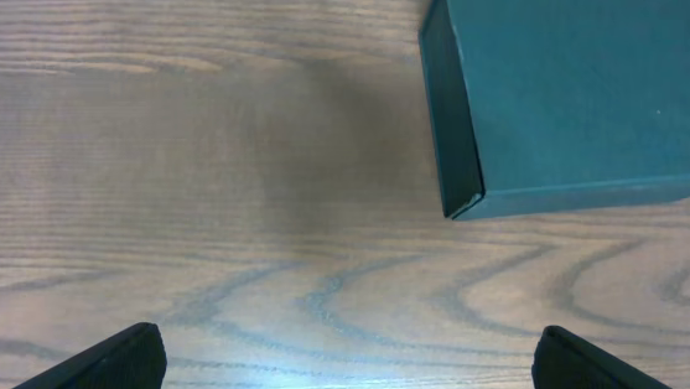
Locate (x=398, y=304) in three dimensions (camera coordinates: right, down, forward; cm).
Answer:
(4.3, 8.9, 32.5)

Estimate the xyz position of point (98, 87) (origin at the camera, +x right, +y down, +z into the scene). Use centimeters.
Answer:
(-22.2, -9.6, 36.2)

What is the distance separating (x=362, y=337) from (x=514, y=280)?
0.136 meters

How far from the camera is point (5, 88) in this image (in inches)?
14.10

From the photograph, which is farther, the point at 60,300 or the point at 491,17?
the point at 60,300

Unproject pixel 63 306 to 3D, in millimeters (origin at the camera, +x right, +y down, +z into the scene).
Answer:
(-223, 89, 314)

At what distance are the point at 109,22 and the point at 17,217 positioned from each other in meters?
0.193

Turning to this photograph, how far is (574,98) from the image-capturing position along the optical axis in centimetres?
28.0

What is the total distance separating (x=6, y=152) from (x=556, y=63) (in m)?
0.449

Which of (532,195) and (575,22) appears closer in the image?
(532,195)

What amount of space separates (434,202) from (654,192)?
166 mm

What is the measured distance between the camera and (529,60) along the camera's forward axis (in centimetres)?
28.6

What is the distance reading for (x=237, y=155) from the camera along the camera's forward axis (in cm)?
35.1

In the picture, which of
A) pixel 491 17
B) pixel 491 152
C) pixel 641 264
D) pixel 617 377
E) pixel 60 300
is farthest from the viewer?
pixel 641 264

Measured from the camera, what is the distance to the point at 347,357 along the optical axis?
314 mm

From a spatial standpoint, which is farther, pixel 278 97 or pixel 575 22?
pixel 278 97

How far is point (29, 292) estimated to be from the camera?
31.6 cm

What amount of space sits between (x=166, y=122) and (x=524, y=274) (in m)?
0.336

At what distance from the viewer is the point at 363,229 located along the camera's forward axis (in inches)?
13.38

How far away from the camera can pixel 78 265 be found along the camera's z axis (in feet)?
1.058

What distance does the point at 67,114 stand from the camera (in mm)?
355

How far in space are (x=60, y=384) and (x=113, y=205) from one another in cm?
30.9

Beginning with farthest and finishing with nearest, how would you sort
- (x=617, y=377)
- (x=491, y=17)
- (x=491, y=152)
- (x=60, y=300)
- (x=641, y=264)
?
(x=641, y=264)
(x=60, y=300)
(x=491, y=17)
(x=491, y=152)
(x=617, y=377)
